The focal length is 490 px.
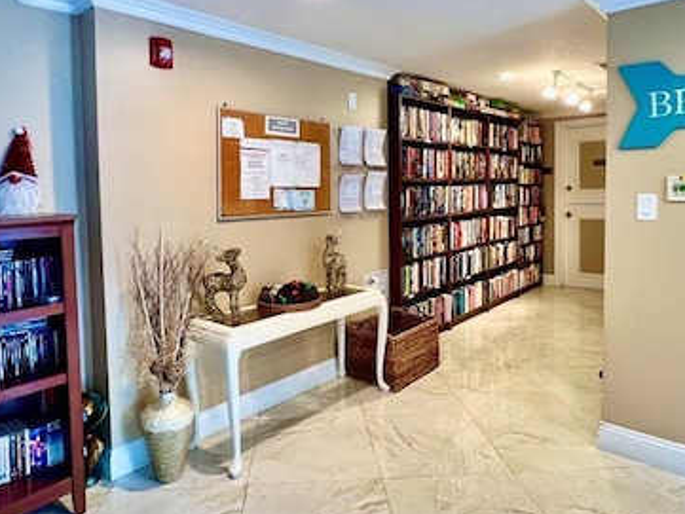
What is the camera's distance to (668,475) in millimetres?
2354

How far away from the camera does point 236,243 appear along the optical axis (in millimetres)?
2708

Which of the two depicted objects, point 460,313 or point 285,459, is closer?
point 285,459

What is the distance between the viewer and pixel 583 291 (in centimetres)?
595

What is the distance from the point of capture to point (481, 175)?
15.9 ft

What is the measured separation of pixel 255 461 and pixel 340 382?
1.04 m

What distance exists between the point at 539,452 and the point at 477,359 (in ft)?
4.16

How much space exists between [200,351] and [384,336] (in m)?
1.15

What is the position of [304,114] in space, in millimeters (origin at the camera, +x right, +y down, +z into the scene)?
(-244, -904, 3004)

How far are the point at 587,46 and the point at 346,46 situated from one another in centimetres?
151

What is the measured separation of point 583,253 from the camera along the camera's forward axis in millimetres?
6040

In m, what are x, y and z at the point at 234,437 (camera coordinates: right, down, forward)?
(-0.50, 0.80, 2.32)

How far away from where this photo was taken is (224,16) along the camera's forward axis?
2353mm

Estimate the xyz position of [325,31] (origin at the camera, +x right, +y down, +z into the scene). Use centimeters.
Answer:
(-10, -128, 265)

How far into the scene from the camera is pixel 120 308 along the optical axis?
7.42 ft

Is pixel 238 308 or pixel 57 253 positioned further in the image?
pixel 238 308

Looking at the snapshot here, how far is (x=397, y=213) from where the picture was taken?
377 centimetres

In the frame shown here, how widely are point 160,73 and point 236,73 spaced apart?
45 cm

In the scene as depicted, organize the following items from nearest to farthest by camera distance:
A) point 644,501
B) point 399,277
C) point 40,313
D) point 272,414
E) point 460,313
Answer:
point 40,313
point 644,501
point 272,414
point 399,277
point 460,313

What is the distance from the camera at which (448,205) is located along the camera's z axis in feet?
14.4

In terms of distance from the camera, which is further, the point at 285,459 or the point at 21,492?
the point at 285,459

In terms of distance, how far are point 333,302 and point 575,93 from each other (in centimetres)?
283

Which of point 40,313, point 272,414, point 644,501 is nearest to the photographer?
point 40,313
